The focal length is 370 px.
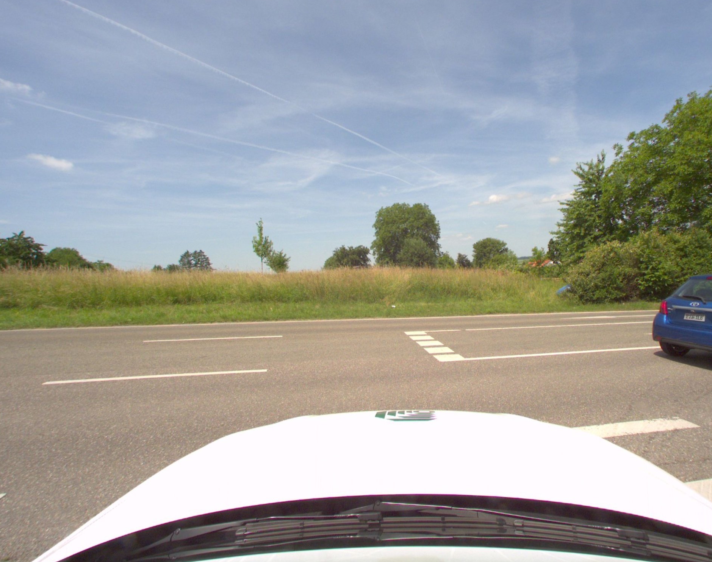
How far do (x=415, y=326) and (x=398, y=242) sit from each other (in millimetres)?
64592

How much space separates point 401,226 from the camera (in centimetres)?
7256

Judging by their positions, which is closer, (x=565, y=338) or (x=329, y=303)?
(x=565, y=338)

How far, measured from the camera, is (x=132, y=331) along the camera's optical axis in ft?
34.3

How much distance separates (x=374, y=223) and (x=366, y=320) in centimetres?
6764

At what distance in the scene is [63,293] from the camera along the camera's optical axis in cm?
1376

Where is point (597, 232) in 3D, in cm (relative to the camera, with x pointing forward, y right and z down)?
(2176, 1555, -303)

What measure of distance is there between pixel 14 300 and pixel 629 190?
87.8 feet

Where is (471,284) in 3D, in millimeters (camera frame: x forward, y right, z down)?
(15564, 5102, 139)

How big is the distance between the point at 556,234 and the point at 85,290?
2598 centimetres

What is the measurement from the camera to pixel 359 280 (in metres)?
14.8

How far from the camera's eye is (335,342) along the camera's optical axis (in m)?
7.83

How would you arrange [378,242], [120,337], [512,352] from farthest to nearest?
[378,242] → [120,337] → [512,352]

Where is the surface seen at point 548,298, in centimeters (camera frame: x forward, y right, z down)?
(1497, 838, 75)

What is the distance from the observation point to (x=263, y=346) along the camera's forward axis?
7692mm

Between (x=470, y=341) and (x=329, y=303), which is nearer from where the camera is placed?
(x=470, y=341)

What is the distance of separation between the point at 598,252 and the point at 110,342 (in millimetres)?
16634

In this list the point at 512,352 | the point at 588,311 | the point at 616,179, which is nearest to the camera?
the point at 512,352

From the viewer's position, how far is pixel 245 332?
379 inches

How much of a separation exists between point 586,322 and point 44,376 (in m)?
11.7

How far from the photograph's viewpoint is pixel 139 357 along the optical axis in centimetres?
716

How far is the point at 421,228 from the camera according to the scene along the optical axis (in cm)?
7218

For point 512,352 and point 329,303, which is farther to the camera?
point 329,303
